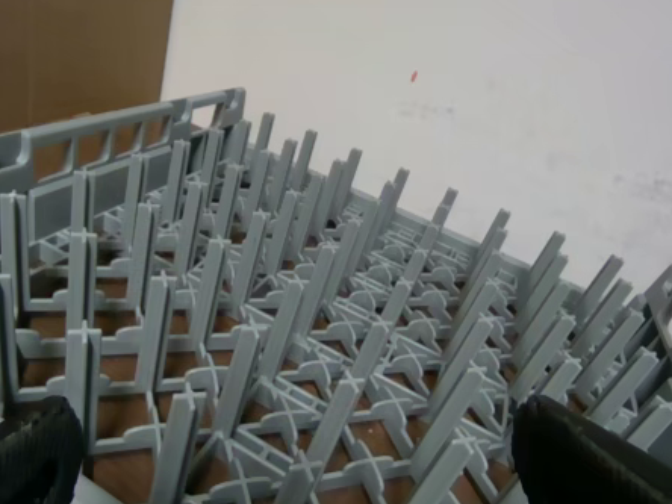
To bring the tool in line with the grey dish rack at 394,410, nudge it right.
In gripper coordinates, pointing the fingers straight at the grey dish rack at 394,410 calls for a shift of 65 mm to the right and 156 mm down.
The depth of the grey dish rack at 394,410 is 311 mm.
